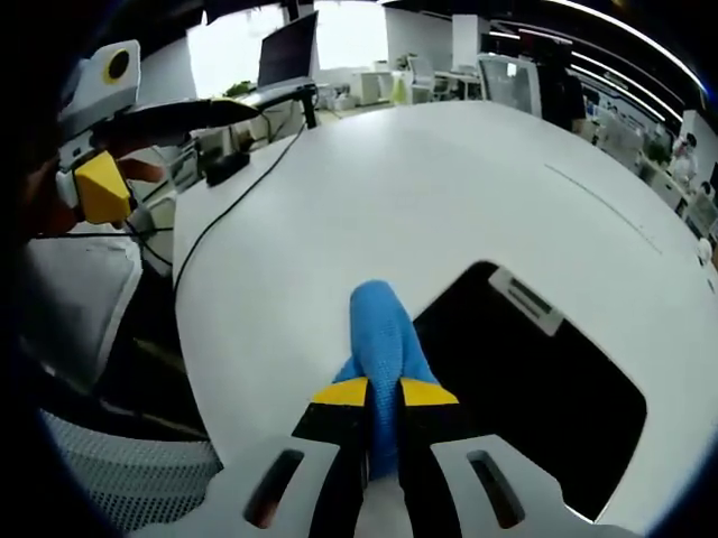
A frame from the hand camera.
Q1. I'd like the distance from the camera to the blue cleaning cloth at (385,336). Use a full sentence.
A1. From the viewpoint of this photo, the blue cleaning cloth at (385,336) is 11.9 centimetres away.

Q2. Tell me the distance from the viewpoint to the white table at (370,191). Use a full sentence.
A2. The estimated depth of the white table at (370,191) from the camera is 26.5 centimetres.

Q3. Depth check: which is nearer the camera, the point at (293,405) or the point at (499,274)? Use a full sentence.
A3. Depth-wise, of the point at (293,405) and the point at (499,274), the nearer is the point at (293,405).

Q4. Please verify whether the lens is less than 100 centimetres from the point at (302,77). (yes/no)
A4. yes

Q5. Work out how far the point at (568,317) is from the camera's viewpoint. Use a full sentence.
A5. The estimated depth of the point at (568,317) from the camera is 14.5 centimetres.

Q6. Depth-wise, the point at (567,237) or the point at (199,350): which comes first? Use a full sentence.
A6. Measured from the camera, the closer of the point at (567,237) and the point at (199,350) is the point at (199,350).

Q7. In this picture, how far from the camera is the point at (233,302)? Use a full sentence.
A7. Seen from the camera, the point at (233,302) lies at a depth of 18.0 centimetres.

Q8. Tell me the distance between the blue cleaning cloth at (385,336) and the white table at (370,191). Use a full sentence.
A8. The distance of the blue cleaning cloth at (385,336) from the white table at (370,191) is about 19.5 centimetres.

